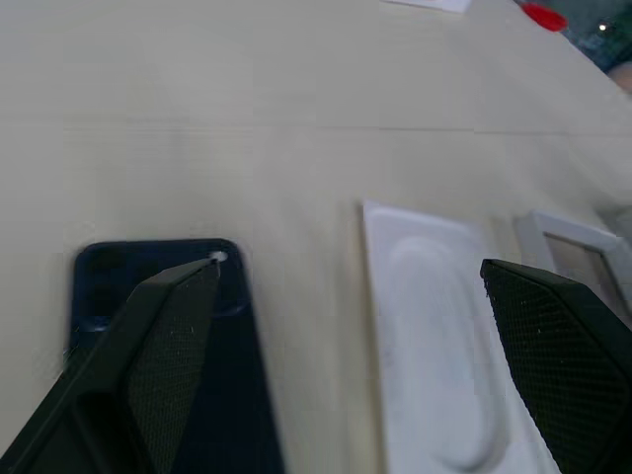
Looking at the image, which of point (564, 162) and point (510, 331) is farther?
point (564, 162)

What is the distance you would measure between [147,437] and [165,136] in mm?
179

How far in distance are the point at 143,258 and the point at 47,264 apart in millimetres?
35

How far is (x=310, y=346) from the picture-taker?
17.3 cm

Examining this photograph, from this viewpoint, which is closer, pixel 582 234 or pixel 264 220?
pixel 264 220

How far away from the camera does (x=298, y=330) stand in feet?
0.575

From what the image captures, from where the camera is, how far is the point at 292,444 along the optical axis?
0.148 metres

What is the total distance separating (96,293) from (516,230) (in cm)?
25.6

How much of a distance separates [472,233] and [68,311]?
22.4 cm

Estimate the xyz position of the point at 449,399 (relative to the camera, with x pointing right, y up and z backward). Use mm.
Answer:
(63, -76, -182)

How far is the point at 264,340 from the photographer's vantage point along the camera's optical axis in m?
0.166

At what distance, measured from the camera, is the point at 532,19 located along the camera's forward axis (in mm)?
542

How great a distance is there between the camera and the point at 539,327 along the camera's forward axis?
0.253 feet

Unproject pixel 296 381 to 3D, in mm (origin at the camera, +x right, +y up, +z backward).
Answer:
(-8, -60, -162)

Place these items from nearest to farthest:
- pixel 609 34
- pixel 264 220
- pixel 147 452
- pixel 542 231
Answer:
1. pixel 147 452
2. pixel 264 220
3. pixel 542 231
4. pixel 609 34

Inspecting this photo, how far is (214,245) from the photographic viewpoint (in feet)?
0.595

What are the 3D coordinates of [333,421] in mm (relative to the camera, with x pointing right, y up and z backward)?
(7, -75, -158)

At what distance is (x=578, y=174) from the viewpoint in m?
0.341

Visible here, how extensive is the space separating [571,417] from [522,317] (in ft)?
0.070

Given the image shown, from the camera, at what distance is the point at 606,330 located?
0.213 feet

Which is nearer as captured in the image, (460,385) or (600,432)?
(600,432)

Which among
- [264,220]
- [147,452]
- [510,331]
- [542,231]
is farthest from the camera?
[542,231]
